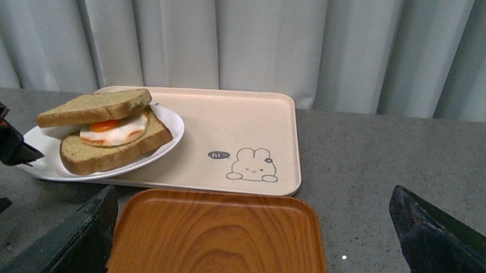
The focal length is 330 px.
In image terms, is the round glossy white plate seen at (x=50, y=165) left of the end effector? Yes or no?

Yes.

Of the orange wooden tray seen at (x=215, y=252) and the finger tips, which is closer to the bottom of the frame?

The orange wooden tray seen at (x=215, y=252).

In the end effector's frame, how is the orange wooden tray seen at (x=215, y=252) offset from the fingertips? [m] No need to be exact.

left: 0.01; down: 0.22; forward: 0.15

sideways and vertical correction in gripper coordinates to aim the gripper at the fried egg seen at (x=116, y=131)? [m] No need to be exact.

left: 0.14; down: 0.15

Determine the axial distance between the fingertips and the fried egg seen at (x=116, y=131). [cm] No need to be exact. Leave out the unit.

28

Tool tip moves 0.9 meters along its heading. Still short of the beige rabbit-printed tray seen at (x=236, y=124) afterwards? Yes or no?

No.

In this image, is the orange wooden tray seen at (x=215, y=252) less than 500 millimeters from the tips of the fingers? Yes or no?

Yes.

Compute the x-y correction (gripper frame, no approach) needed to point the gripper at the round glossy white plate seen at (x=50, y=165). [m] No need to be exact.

left: 0.24; down: 0.21

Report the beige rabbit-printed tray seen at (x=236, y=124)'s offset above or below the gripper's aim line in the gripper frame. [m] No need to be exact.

down: 0.21

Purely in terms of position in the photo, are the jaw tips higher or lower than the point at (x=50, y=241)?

Higher.

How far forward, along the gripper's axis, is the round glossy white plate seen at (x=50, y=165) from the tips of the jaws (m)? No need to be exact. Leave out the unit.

0.28

